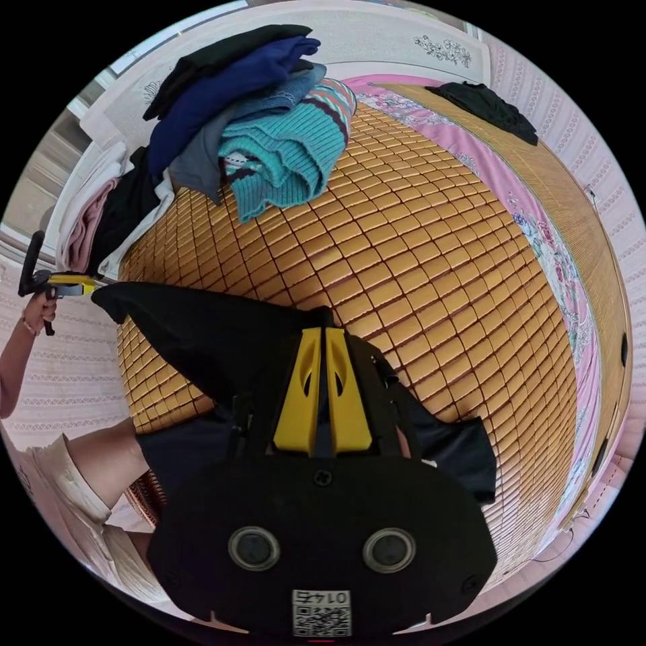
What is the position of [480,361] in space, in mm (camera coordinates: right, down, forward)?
(223, 48, 211)

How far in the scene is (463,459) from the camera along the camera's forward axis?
0.187 m

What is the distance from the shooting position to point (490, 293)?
22.0 centimetres

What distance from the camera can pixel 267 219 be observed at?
0.921 feet

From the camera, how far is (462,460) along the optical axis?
0.188 metres

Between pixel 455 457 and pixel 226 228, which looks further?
pixel 226 228

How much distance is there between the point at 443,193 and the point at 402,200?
0.094 meters

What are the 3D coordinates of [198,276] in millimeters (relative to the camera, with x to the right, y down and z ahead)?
(-222, -91, 286)

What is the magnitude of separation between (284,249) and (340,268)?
0.299 ft

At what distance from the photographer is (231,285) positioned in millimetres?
274

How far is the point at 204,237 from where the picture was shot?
0.297 metres

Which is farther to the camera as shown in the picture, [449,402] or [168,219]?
[168,219]

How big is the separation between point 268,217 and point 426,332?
303 mm

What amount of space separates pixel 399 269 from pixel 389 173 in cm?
20.5

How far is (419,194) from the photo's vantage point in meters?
0.252

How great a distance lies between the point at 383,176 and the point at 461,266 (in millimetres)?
210

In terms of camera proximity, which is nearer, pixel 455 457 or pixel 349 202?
pixel 455 457

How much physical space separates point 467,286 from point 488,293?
4.2 cm

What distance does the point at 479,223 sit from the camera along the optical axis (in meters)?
0.233

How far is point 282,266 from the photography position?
0.265 meters

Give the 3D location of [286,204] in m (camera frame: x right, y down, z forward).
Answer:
(-0.061, -0.202, 0.267)
